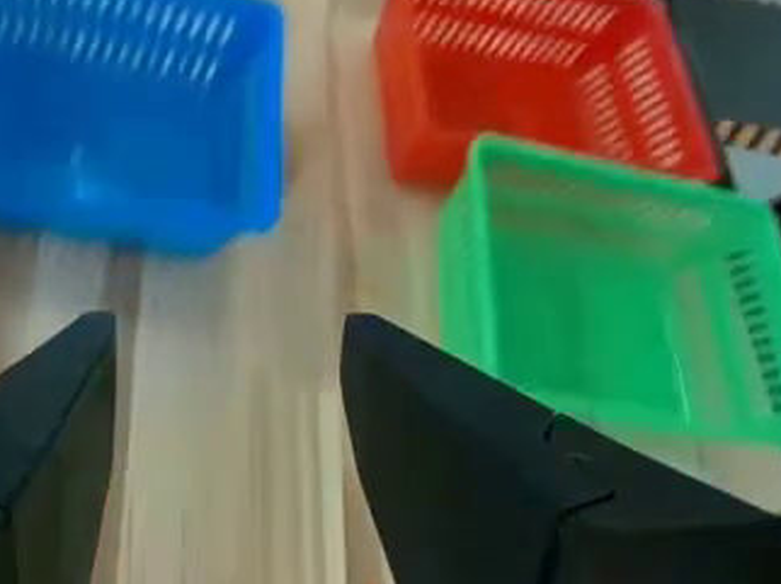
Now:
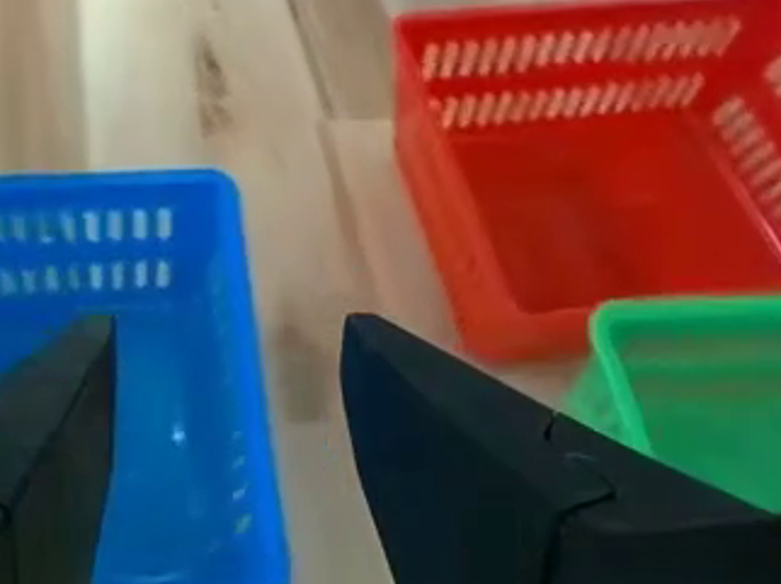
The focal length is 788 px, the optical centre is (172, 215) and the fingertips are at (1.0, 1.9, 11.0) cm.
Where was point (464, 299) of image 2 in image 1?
[396, 141]
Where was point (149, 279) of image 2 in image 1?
[202, 69]
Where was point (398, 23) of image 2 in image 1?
out of view
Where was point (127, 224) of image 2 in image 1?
[204, 26]
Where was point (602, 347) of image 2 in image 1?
[474, 166]
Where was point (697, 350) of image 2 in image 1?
[530, 189]
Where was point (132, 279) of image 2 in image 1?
[191, 67]
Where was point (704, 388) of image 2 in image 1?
[530, 225]
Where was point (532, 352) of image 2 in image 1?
[431, 174]
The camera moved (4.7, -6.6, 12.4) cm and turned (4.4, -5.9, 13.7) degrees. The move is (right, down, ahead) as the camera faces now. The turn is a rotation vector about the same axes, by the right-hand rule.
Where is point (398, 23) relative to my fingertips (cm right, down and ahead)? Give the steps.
Match in image 1: out of view, so can't triangulate
Estimated depth ≈ 26.0 cm
Right of the camera = (x - centre x) · depth / focal length = (398 - 172) · 26.0 / 788 = 7.5 cm
Down from the camera = (y - centre y) · depth / focal length = (23 - 215) · 26.0 / 788 = -6.3 cm
Offset = (right, down, depth) - fingertips = (7.5, -6.3, 26.0) - (1.0, 1.9, 11.0) = (6.5, -8.2, 15.0) cm
Is that point where the fingertips would close? no
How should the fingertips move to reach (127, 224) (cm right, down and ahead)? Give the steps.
Match in image 1: (204, 26)
Lens distortion: small
Without the rotation = (204, 26) rotated by (-4.4, 5.9, -13.7) degrees = (246, 76)
Disparity in y = 76 - 224 = -148 px
Pixels from centre = 76 - 215 = -139 px
Depth = (focal length · move down - pixels from centre · move ahead) / disparity = (788 · (-6.6) - (-139) · 12.4) / (-148) = (-5200.8 - (-1723.6)) / (-148) = -3477.2 / (-148) = 23.5 cm
Right of the camera = (x - centre x) · depth / focal length = (127 - 172) · 23.5 / 788 = -1.3 cm
Down from the camera = (y - centre y) · depth / focal length = (224 - 215) · 23.5 / 788 = 0.3 cm
Offset = (right, down, depth) - fingertips = (-1.3, 0.3, 23.5) - (1.0, 1.9, 11.0) = (-2.3, -1.6, 12.5) cm
Is that point where the fingertips would close? no
